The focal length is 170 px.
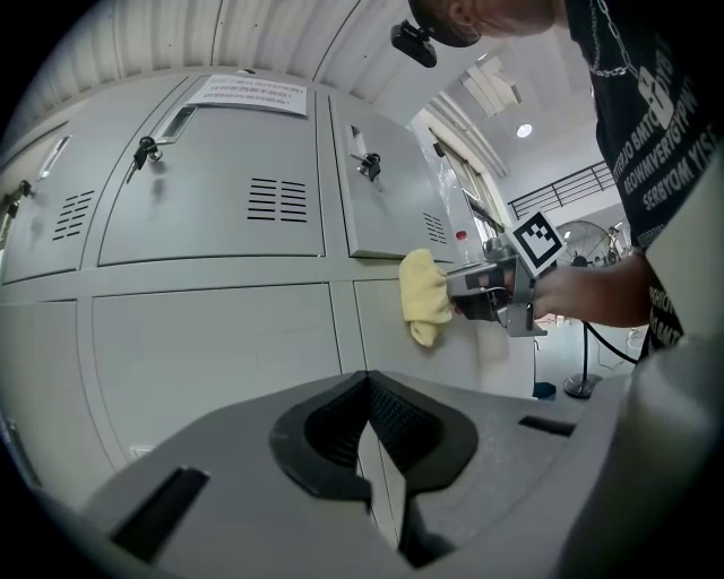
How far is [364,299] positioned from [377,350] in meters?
0.066

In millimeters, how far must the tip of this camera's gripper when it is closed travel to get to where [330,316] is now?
89

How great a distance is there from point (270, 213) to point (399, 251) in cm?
17.9

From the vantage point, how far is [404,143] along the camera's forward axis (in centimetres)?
36.0

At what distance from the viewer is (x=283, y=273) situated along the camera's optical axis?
0.166 m

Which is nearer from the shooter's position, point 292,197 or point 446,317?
point 292,197

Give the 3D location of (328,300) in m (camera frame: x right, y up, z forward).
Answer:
(-0.039, -0.013, 0.186)

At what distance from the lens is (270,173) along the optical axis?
0.176 m

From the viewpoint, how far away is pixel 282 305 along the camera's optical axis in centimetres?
15.9

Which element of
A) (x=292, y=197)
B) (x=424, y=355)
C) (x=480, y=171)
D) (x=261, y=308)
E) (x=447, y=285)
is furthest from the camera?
(x=480, y=171)

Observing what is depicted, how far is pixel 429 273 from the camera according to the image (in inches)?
8.67

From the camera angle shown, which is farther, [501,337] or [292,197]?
[501,337]

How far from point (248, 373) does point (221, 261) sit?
10.8cm

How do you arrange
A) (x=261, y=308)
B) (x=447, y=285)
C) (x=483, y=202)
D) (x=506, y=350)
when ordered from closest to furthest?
(x=261, y=308) → (x=447, y=285) → (x=506, y=350) → (x=483, y=202)

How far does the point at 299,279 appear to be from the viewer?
0.173 meters

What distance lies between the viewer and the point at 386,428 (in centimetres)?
7.8

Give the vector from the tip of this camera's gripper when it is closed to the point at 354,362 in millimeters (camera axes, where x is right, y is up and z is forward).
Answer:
(-18, -32, 77)

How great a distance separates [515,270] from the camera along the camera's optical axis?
16.4 centimetres

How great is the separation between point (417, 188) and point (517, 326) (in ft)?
1.043

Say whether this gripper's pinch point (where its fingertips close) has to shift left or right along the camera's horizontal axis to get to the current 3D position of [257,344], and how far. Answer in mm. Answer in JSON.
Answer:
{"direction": "left", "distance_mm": 106}

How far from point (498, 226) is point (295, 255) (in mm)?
5084

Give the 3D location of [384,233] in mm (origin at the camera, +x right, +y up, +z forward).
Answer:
(29, 78, 236)

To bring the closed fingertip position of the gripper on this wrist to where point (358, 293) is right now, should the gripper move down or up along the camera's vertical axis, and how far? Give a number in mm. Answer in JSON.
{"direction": "up", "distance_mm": 47}

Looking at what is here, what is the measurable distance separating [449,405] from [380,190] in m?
0.285

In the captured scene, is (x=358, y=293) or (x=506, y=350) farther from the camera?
(x=506, y=350)

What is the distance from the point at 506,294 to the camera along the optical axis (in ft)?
0.622

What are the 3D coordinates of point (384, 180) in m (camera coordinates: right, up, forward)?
(0.035, 0.187, 0.266)
